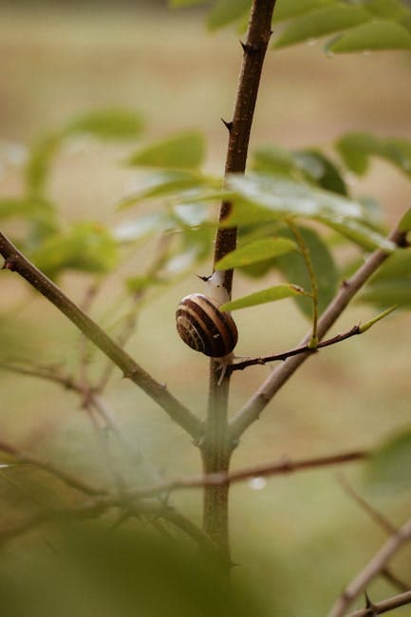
Q1. Pick the nearer of the small branch at pixel [252, 472] and the thorny stem at pixel [323, 328]. Reply in plain English.
A1. The small branch is nearer.

Q2. will need to grip the thorny stem at pixel [323, 328], how wide is it
Use cm. Reply in plain English.
A2. I'd put it at 0.5 centimetres.

Q3. Do you think the green leaf at pixel [290, 197] or the striped snail shell at pixel [206, 326] is closer to the camera? Reply in plain English.
A3. The green leaf, I think.

Q4. Along whichever side is longest, how long is the striped snail shell at pixel [206, 326]? Use cm. Reply in plain English.
A4. I'd say 2.3 centimetres.

